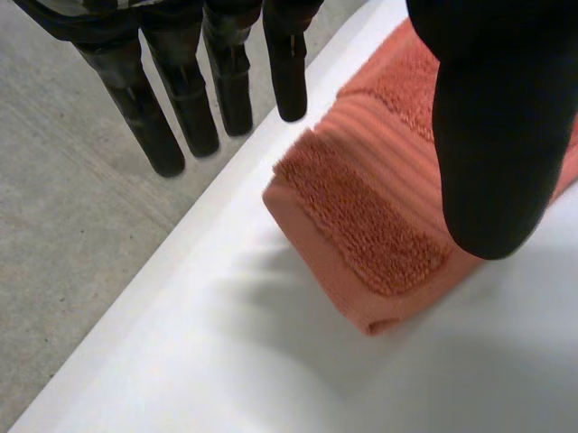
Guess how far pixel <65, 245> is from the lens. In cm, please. 43.6 cm from the camera.
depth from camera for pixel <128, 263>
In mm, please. Pixel <128, 263> sits about 476 mm away.
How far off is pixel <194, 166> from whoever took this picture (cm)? That's 54.9 cm.
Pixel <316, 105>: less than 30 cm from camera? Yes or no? no
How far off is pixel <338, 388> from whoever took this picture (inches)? Roughly 4.5 in from the viewpoint.
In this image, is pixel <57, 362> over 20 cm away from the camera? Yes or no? yes
